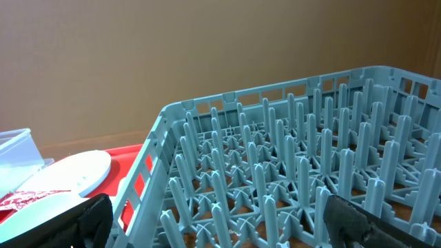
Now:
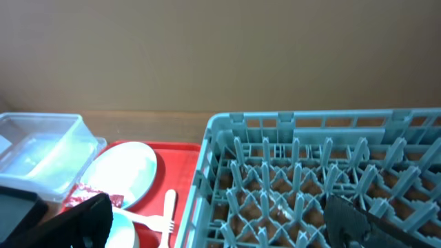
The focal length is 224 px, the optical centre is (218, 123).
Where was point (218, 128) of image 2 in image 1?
[172, 118]
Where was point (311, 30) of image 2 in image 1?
[238, 36]
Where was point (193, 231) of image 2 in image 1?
[148, 178]
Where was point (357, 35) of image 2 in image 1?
[270, 37]
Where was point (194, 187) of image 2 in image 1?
[149, 140]
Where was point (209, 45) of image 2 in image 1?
[161, 57]
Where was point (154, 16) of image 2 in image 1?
[114, 35]
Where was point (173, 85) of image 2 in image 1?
[130, 101]
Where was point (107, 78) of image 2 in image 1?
[63, 103]
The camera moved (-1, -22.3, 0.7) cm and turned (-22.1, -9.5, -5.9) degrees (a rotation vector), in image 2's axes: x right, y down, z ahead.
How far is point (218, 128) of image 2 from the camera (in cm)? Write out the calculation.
Match in image 1: (172, 118)
Lens distortion: small
Corrected for the turn = (172, 118) rotated by (22.1, 9.5, 5.9) degrees = (213, 24)
Disparity in y = 24 − 128 = -104 px
Pixels from centre = 24 − 123 = -99 px
Depth = (focal length × move down − pixels from centre × move ahead) ÷ disparity = (224 × (-22.3) − (-99) × 0.7) ÷ (-104) = (-4995.2 − (-69.3)) ÷ (-104) = -4925.9 ÷ (-104) = 47.4 cm
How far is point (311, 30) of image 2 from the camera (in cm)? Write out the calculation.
Match in image 1: (238, 36)
Lens distortion: small
Corrected for the turn = (238, 36) rotated by (22.1, 9.5, 5.9) degrees = (306, -89)
Disparity in y = -89 − 30 = -119 px
Pixels from centre = -89 − 123 = -212 px
Depth = (focal length × move down − pixels from centre × move ahead) ÷ disparity = (224 × (-22.3) − (-212) × 0.7) ÷ (-119) = (-4995.2 − (-148.4)) ÷ (-119) = -4846.8 ÷ (-119) = 40.7 cm
